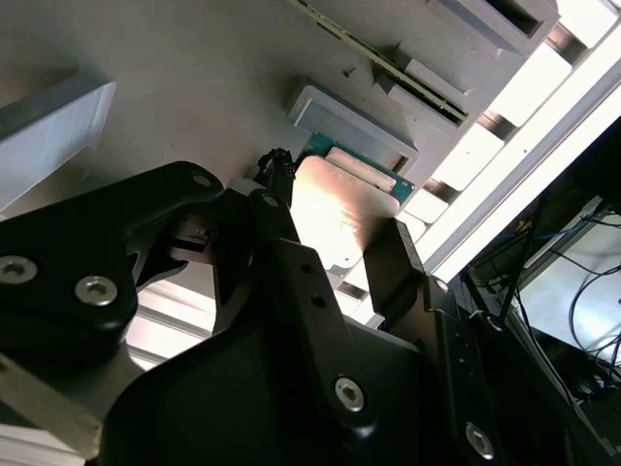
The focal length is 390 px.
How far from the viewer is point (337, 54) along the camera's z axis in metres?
0.15

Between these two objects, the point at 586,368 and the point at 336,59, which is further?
the point at 586,368

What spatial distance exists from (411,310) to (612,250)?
1.29 metres

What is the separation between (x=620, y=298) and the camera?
3.996 ft

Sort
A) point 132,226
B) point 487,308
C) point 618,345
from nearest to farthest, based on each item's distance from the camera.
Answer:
point 132,226, point 487,308, point 618,345

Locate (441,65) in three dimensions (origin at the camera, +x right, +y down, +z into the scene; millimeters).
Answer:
(54, -67, 155)

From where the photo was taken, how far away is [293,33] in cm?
14.9

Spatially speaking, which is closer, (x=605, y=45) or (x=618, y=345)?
(x=605, y=45)

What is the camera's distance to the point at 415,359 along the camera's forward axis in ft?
0.29

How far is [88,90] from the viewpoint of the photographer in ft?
0.48

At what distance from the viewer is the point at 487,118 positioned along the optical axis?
0.580 feet

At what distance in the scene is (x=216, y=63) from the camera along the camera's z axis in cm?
15.4

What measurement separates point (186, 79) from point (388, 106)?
0.09 m

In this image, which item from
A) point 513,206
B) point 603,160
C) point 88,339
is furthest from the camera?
point 603,160

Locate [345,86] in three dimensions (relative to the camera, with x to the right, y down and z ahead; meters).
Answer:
(0.015, -0.060, 0.160)

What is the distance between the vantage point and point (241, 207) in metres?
0.12

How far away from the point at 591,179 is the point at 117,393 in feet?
3.64

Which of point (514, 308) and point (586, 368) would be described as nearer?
point (514, 308)

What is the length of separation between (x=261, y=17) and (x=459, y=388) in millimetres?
141

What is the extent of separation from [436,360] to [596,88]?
16.0 centimetres

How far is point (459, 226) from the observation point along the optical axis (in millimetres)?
211

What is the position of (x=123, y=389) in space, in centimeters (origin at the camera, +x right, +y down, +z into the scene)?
(-3.1, 2.7, 6.4)

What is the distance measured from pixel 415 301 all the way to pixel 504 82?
0.11m
